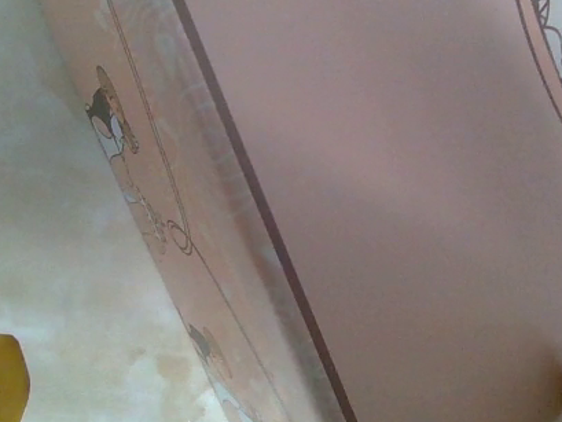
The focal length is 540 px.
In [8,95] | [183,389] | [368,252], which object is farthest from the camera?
[183,389]

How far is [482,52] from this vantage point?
0.278 feet

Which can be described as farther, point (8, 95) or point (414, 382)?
point (8, 95)

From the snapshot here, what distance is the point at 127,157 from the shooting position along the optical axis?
11.6 cm

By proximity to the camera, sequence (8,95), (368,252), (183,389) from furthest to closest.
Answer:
(183,389) > (8,95) > (368,252)

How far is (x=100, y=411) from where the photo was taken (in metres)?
0.143

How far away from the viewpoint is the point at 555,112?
92 mm

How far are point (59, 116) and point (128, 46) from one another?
6.5 cm

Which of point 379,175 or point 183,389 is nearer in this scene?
point 379,175

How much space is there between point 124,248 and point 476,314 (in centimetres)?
9.3

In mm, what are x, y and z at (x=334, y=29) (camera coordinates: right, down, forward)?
(7, -25, 73)

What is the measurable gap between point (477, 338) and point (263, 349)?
0.111 ft

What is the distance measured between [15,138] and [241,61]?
0.088m

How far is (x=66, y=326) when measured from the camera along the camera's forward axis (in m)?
0.138

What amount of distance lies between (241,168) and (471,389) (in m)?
0.051

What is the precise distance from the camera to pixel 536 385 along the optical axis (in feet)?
0.302

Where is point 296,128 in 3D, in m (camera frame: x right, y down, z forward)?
(0.002, -0.011, 0.071)

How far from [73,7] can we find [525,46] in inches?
3.24

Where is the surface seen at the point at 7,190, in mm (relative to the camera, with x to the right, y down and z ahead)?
(-66, -5, 131)

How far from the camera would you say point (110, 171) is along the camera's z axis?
0.466 feet

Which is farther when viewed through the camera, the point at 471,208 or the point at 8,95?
the point at 8,95

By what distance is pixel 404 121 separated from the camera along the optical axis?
0.078m

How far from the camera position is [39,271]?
135 millimetres
